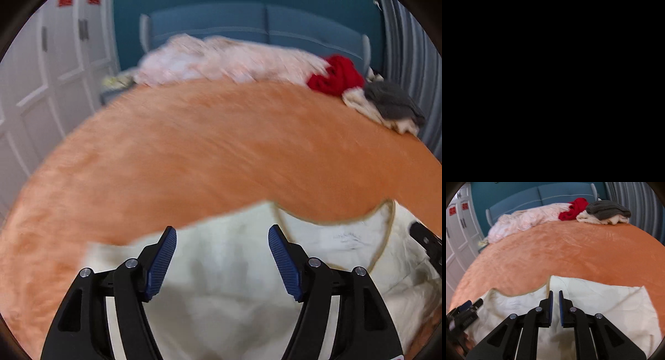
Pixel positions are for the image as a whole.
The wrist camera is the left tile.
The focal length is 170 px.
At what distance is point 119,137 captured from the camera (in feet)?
1.15

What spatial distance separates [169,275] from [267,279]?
88 millimetres

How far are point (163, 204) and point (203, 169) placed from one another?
0.265 ft

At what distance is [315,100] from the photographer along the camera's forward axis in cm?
52.8

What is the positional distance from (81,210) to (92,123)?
462 mm

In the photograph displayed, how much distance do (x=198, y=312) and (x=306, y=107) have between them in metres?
0.57

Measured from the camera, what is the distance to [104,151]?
31.3cm

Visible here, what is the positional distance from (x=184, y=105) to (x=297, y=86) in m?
0.58

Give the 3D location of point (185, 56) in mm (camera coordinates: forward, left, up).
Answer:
(732, 200, 712)

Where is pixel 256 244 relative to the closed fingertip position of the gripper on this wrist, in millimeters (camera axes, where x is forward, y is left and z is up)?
(9, -30, -16)

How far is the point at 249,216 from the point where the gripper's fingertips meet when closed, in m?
0.04

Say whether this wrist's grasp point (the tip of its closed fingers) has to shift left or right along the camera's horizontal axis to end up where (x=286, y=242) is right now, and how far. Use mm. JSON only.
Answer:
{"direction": "right", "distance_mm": 38}

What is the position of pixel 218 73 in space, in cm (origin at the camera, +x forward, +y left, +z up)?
(71.1, 1.8, 54.9)

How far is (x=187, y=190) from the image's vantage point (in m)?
0.22

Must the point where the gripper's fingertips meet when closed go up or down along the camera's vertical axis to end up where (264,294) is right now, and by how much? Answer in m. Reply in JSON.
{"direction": "down", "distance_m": 0.054}

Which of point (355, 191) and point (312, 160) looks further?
point (312, 160)

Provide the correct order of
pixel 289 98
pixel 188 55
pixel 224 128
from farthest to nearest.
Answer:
pixel 188 55
pixel 289 98
pixel 224 128

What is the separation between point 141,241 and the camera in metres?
0.17

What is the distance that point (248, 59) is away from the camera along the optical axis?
70.1 centimetres

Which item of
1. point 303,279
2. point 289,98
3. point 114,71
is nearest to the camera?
point 303,279

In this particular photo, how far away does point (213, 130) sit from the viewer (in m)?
0.34

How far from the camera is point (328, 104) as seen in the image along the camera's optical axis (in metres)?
0.51

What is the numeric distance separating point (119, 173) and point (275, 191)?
250 mm

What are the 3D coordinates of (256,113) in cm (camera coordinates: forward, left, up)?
(40.4, -8.8, 18.4)

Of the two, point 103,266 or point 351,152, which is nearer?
point 103,266

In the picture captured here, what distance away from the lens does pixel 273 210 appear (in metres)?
0.16

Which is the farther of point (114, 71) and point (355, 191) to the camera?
point (114, 71)
